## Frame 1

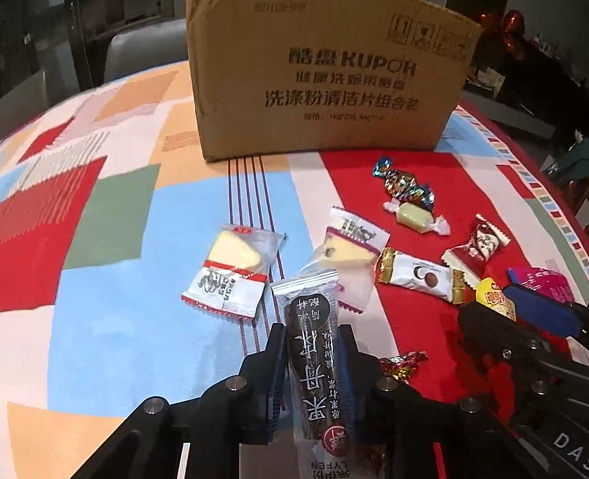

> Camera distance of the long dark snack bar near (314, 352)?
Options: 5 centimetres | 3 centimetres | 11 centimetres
11 centimetres
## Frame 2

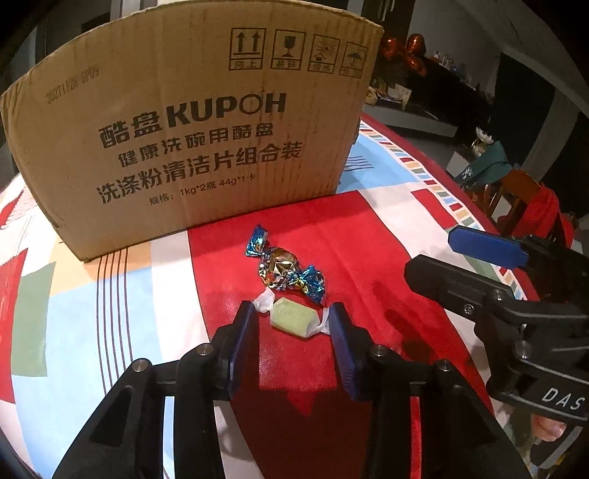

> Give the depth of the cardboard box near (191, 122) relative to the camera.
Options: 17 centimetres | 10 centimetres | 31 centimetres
10 centimetres
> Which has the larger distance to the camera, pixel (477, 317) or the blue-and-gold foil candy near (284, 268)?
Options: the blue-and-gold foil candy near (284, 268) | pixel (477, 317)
the blue-and-gold foil candy near (284, 268)
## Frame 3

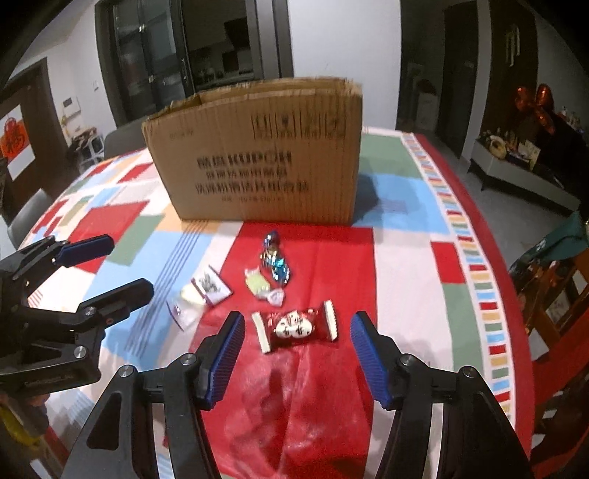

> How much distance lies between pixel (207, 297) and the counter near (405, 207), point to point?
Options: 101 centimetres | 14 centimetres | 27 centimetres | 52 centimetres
27 centimetres
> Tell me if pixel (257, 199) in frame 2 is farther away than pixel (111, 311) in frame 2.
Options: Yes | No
Yes
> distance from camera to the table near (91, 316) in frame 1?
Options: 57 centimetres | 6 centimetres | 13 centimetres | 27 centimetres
13 centimetres
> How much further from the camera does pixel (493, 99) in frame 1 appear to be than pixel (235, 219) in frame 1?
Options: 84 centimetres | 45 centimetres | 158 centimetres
158 centimetres
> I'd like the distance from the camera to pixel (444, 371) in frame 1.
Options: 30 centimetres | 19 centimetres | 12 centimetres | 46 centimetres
12 centimetres
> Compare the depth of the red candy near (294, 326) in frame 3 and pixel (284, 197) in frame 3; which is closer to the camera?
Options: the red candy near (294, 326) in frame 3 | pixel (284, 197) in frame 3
the red candy near (294, 326) in frame 3
